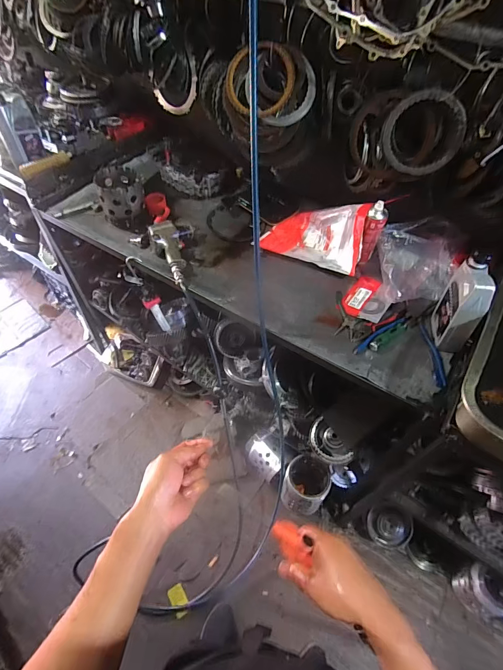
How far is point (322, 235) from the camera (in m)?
0.99
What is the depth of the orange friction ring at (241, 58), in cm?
90.3
